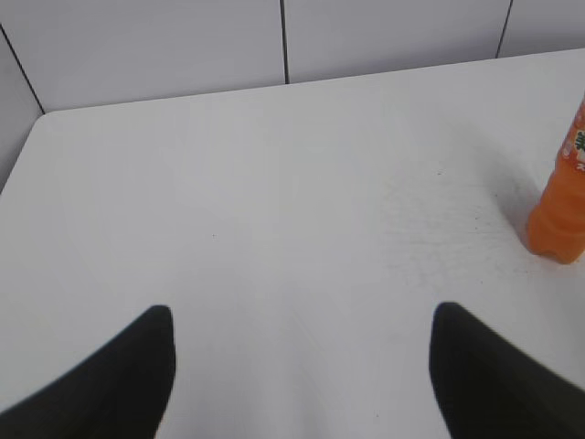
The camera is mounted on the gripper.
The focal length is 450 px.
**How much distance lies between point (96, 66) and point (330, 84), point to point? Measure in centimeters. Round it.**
37 centimetres

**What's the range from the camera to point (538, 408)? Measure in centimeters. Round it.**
7 centimetres

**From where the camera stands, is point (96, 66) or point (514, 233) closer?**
point (514, 233)

